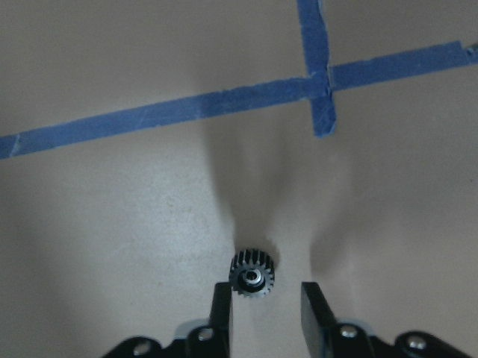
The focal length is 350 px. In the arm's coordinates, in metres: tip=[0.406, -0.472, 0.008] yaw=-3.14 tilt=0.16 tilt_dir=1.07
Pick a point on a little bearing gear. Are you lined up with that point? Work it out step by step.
Little bearing gear: pixel (251, 271)
Where the gripper would land: (266, 297)
Error right in the image ≈ -0.007 m
Error up in the image ≈ 0.012 m
Image right, in the arm's axes = (cos(yaw), sin(yaw)) = (cos(-3.14), sin(-3.14)) = (-1.000, -0.002)
Image up, in the arm's axes = (-sin(yaw), cos(yaw)) = (0.002, -1.000)
Move = error right × image right + error up × image up = -0.007 × (-1.000, -0.002) + 0.012 × (0.002, -1.000) = (0.007, -0.012) m
Goal = tip + move = (0.406, -0.472) + (0.007, -0.012) = (0.413, -0.484) m
Length of the move = √(0.007² + (-0.012)²) = 0.014 m
Lined up (within 0.02 m)? 0.014 < 0.02, so yes
